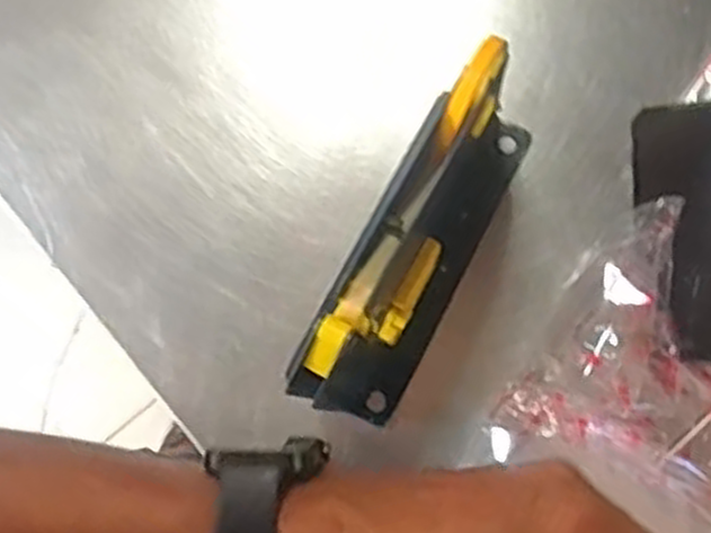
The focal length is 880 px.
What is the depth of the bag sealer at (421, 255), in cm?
49.9
